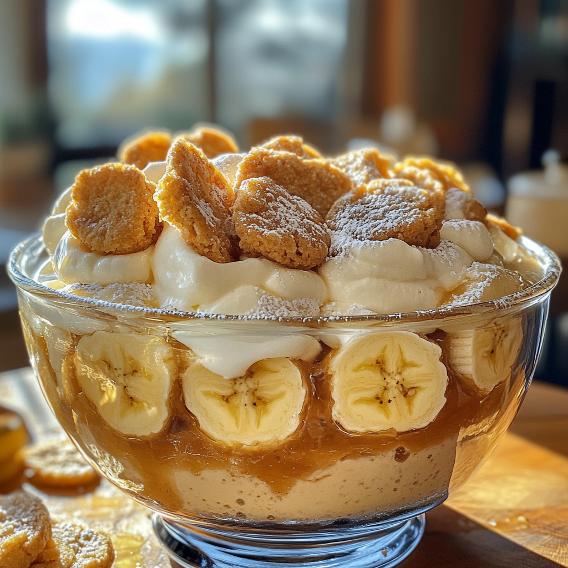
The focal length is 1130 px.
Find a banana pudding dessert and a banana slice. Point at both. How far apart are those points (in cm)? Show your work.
Banana pudding dessert: pixel (278, 329), depth: about 30.6 cm
Banana slice: pixel (246, 401), depth: about 31.9 cm
Offset across the image: about 2.3 cm
Depth offset = 31.9 - 30.6 = 1.3 cm
Total distance = sqrt(offset across the image^2 + depth offset^2) = sqrt(2.3^2 + 1.3^2) = 2.6 cm
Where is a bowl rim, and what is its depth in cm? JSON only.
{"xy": [182, 315], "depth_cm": 30.9}
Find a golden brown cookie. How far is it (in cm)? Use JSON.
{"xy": [197, 202], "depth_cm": 33.2}
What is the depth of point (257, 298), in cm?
32.4
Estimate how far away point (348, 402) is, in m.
0.317
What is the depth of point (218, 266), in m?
0.329
